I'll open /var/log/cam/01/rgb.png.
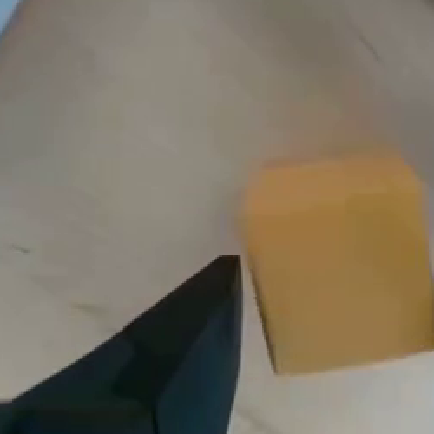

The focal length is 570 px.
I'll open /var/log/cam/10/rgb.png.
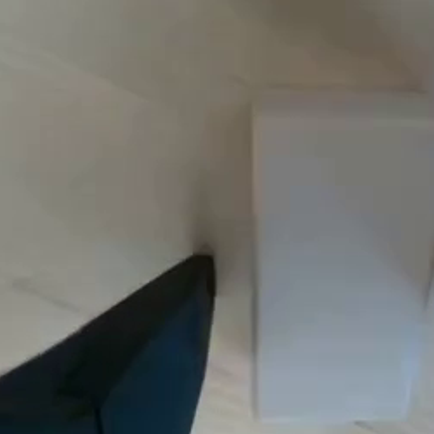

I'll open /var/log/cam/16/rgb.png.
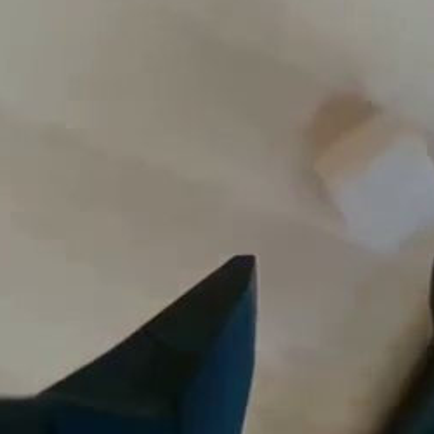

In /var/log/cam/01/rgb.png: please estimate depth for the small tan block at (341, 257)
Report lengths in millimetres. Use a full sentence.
The depth of the small tan block at (341, 257) is 98 millimeters.

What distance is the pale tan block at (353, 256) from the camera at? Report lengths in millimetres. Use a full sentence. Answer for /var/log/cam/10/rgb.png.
The z-distance from the camera to the pale tan block at (353, 256) is 98 millimeters.

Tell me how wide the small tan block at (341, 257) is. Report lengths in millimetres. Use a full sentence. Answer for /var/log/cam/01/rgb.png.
A grasp on the small tan block at (341, 257) requires a jaw opening of about 31 millimeters.

